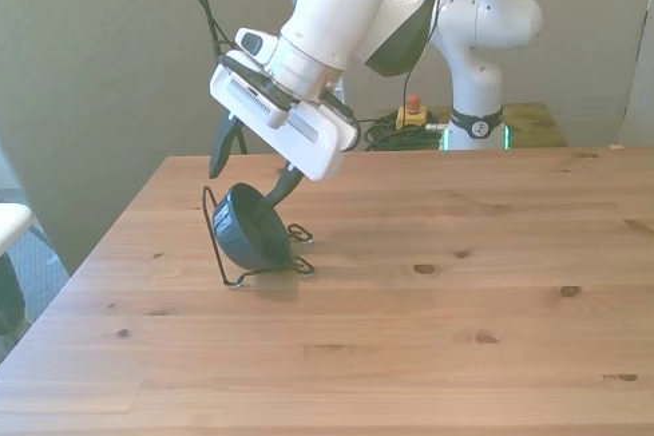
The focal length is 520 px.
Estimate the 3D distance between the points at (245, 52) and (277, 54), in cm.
6.1
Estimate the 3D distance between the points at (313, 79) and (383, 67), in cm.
12.2
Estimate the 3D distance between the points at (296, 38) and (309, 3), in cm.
4.0
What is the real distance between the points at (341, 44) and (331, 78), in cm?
4.1
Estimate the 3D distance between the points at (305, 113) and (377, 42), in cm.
13.5
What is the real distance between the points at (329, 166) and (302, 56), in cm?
12.9
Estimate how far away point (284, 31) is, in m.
0.592
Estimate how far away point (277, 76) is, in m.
0.595
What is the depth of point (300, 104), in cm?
61.7
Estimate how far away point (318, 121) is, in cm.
61.0
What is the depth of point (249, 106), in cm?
64.5
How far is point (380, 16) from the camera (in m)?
0.652
